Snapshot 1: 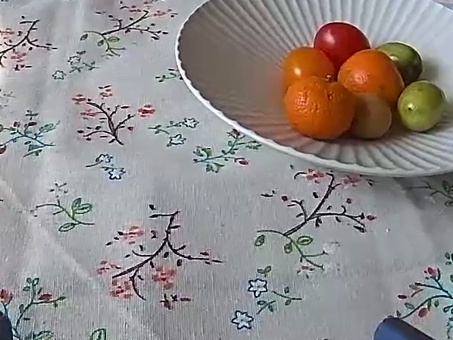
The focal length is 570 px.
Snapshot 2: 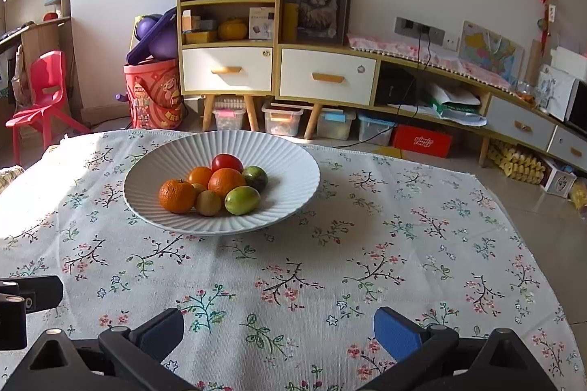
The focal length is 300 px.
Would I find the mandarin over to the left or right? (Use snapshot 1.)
right
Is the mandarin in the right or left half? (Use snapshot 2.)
left
